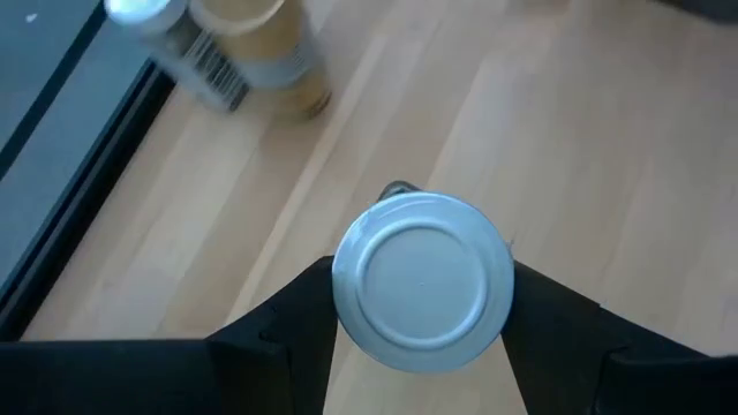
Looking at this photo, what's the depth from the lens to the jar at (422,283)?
About 3.5 inches from the camera.
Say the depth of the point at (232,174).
Estimated at 12.0 inches.
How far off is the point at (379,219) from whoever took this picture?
Its depth is about 3.6 inches.
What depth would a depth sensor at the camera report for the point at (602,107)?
Its depth is about 11.2 inches.
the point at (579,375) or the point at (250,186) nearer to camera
The point at (579,375) is nearer the lens.
